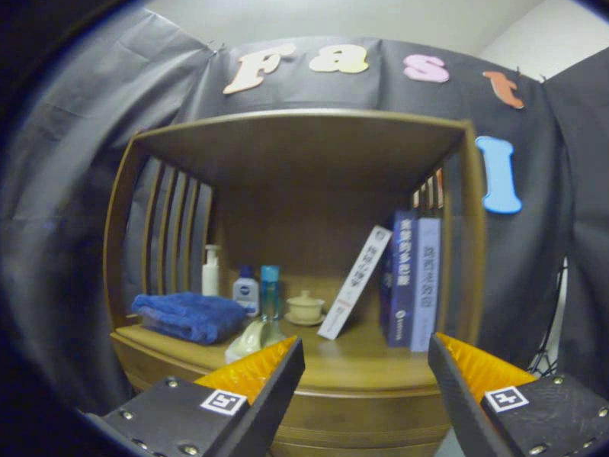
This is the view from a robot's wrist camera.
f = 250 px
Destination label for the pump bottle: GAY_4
What's the range from the camera to the spot at x=389, y=278? Measure in cm. About 40.1cm from the camera.
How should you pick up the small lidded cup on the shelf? Gently, keeping it upright so the lid stays on.
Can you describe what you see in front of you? A wooden shelf unit holds a blue towel, several bottles, a small lidded cup and some books, with dark sheeting and colorful letters behind it and two gripper fingers in the foreground.
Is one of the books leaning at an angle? Yes, the white one.
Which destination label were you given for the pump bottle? GAY_4
